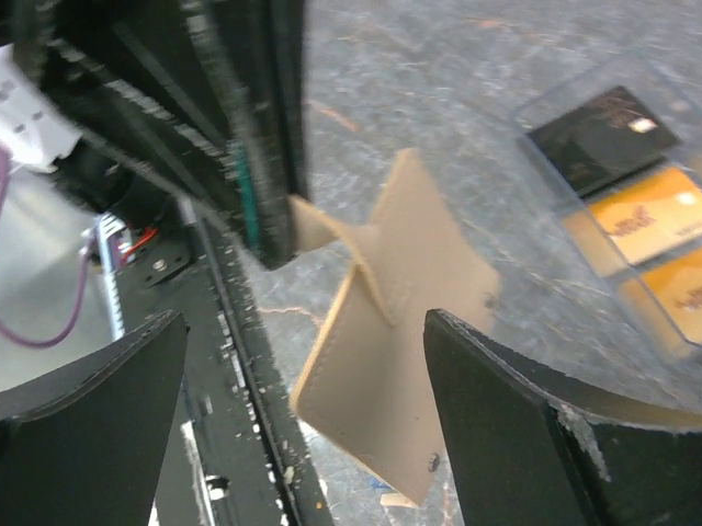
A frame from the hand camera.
Prompt: With y growing downward, would a filter keeping objects whose y is greater than the y of the black card at (x=607, y=139) keep the tan leather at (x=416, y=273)?
Response: Yes.

Prompt: In a copy of this image mirrored left-to-right, is the tan leather to the left or right of the black card at (x=607, y=139)?
Response: Right.

Prompt: Which way would a fan aimed from the black card at (x=607, y=139) at the tan leather push the air, right or left as seen by the camera?
Response: Left.

Prompt: Would it be incorrect to say the tan leather sits farther from the lens than the black card at (x=607, y=139)?
Response: Yes.

Prompt: Taking the top-left corner as the origin, which would have the maximum y pixel coordinate, the black card at (x=607, y=139) or the tan leather?
Response: The tan leather.

Prompt: Would the tan leather need a longer hook than the black card at (x=607, y=139) to pull it in to the camera?
Response: No.

